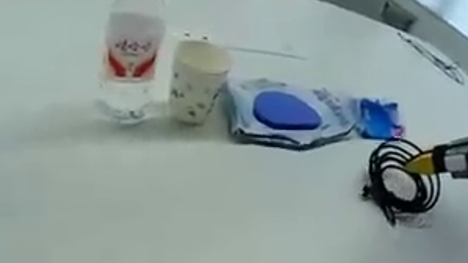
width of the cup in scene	0.054 m
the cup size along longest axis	0.095 m
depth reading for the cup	0.337 m
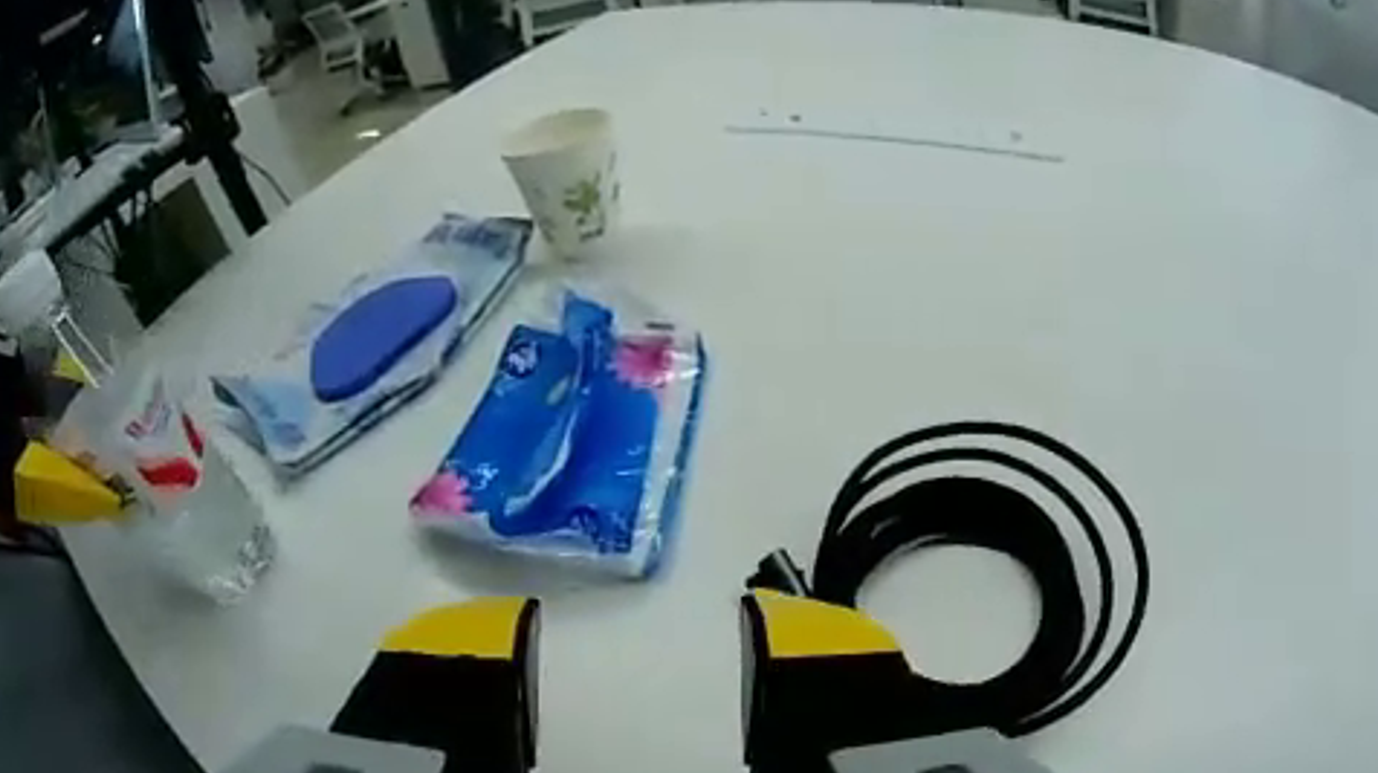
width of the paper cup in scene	0.057 m
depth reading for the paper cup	0.339 m
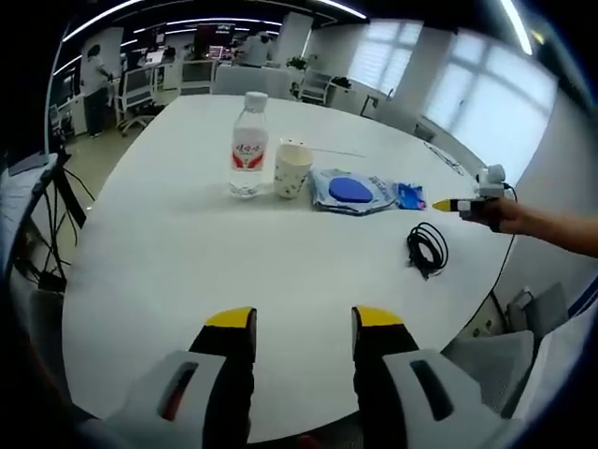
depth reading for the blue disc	0.415 m
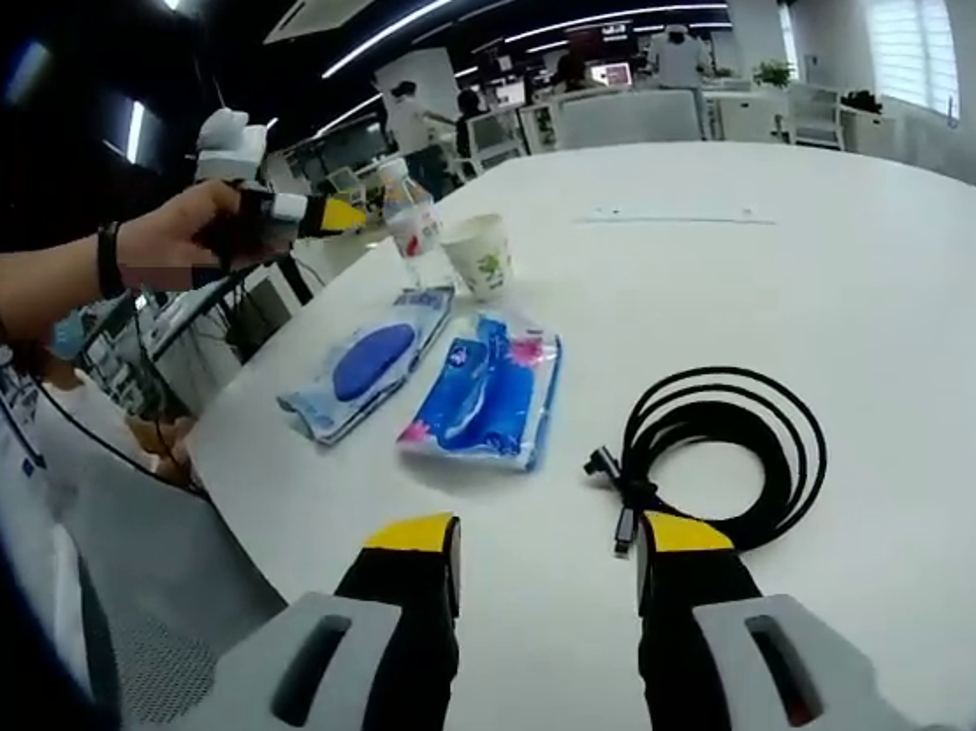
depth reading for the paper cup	0.359 m
